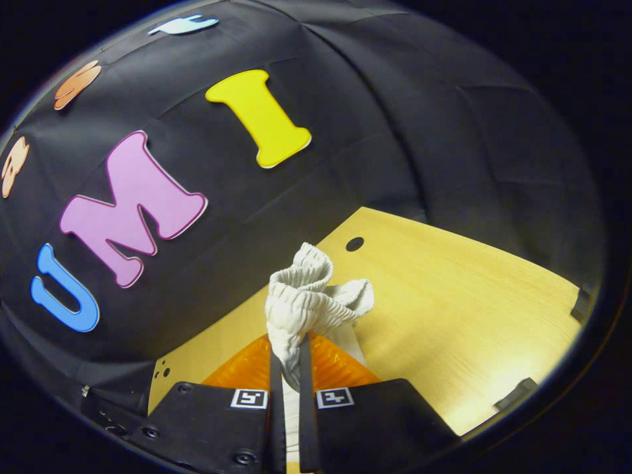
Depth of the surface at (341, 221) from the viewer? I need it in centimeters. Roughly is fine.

62 cm

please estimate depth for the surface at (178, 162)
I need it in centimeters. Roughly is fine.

38 cm

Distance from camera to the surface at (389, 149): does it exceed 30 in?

Nope

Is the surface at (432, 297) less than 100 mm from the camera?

Nope

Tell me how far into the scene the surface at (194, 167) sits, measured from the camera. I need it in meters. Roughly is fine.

0.41 m

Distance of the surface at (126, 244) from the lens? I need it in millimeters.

368 mm

